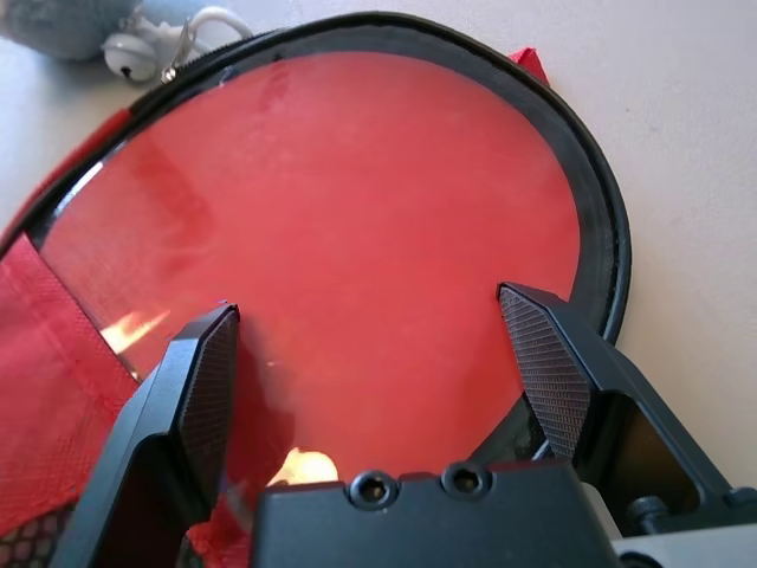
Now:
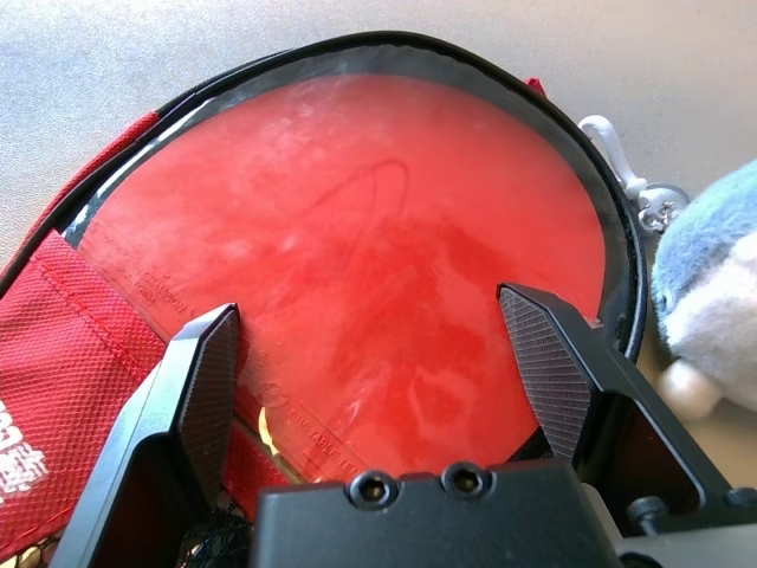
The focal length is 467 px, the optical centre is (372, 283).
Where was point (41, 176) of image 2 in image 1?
[23, 177]
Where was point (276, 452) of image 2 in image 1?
hidden
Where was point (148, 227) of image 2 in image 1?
[106, 234]
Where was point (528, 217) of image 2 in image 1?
[496, 220]
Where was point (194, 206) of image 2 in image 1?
[152, 211]
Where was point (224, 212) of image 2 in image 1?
[180, 217]
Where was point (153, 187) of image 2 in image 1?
[114, 191]
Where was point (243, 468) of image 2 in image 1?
hidden
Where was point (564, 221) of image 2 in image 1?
[537, 225]
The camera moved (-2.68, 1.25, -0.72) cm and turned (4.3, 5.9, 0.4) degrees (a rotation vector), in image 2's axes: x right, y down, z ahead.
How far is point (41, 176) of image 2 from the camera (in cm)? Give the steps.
Same point in image 1: (23, 177)
Lens distortion: small
Without the rotation = (23, 177) rotated by (-4.3, -5.9, -0.4) degrees = (-53, 208)
Parallax in x = -53 − 41 = -94 px
Pixels from centre = -53 − 372 = -425 px
Depth = (focal length × move right − pixels from centre × move ahead) / parallax = (467 × (-2.68) − (-425) × (-0.72)) / (-94) = (-1251.56 − 306) / (-94) = -1557.56 / (-94) = 16.6 cm
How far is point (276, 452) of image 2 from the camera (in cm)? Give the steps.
Same point in image 1: hidden, so can't triangulate
Depth ≈ 11.1 cm
